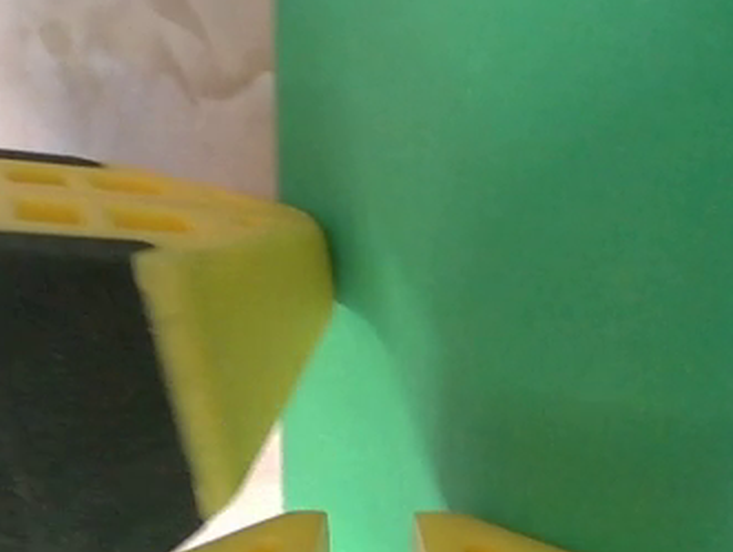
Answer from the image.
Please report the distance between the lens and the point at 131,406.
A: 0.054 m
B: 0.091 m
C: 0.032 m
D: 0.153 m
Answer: B: 0.091 m
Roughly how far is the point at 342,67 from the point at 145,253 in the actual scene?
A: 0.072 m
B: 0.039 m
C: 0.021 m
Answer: B: 0.039 m
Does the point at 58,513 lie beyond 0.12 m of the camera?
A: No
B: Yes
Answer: A: No
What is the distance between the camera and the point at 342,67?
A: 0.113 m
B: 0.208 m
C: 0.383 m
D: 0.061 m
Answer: A: 0.113 m
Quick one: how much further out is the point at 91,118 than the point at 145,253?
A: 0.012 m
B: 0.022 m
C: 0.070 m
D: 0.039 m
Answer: C: 0.070 m
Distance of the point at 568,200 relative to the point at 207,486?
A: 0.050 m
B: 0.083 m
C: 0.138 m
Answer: A: 0.050 m
